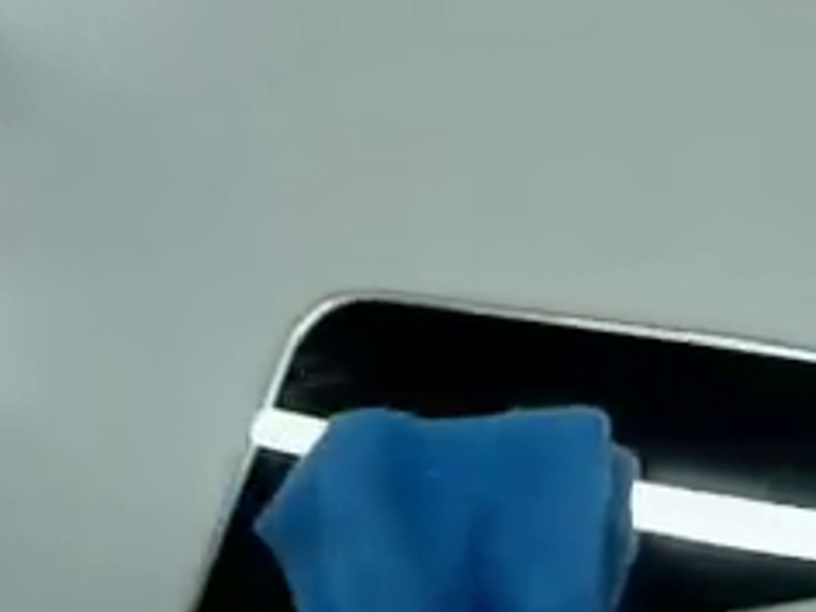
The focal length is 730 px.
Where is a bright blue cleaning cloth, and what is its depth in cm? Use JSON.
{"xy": [451, 551], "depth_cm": 11.3}
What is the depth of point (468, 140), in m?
0.19
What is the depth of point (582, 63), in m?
0.18
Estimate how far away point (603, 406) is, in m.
0.14
